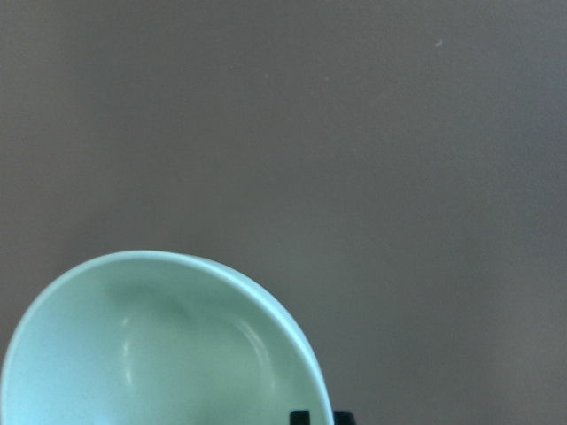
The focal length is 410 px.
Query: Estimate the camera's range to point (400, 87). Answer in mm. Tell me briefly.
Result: Around 181 mm.
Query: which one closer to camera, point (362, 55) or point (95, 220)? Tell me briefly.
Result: point (362, 55)
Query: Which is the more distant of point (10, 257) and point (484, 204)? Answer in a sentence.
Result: Point (10, 257) is further away.
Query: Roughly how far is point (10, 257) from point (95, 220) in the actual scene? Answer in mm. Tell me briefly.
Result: Around 61 mm.
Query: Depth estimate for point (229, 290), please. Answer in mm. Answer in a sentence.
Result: The camera is 187 mm from point (229, 290).
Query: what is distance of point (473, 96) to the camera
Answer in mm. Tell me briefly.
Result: Roughly 175 mm from the viewpoint.
